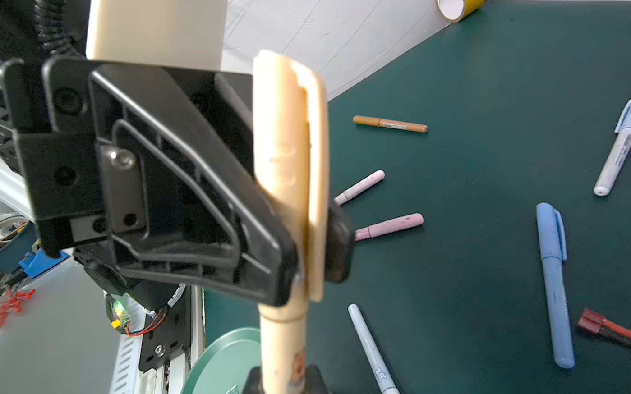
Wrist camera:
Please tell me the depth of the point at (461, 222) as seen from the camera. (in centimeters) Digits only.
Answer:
33.4
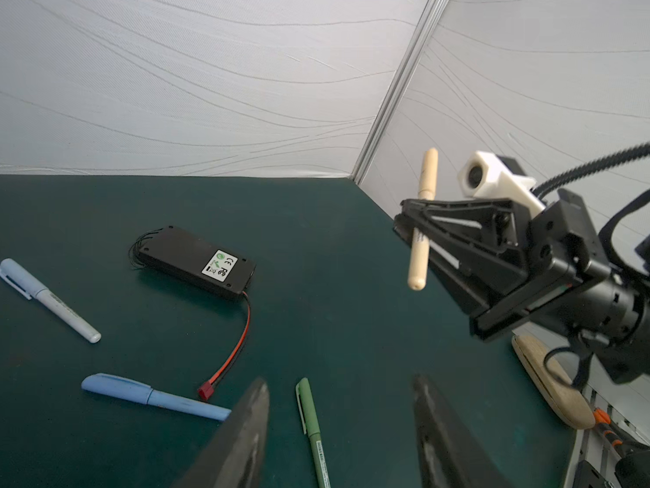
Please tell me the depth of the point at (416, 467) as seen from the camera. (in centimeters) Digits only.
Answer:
34.8
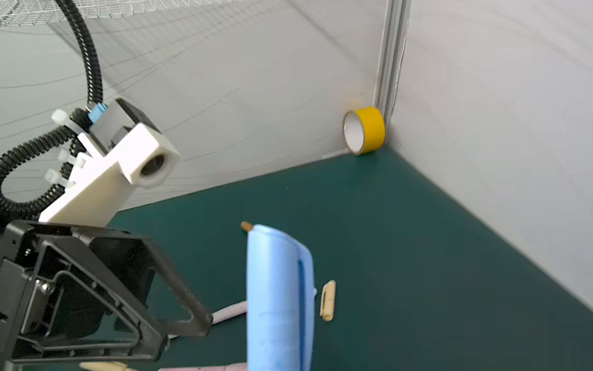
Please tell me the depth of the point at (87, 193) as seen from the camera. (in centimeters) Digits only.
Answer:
22.3
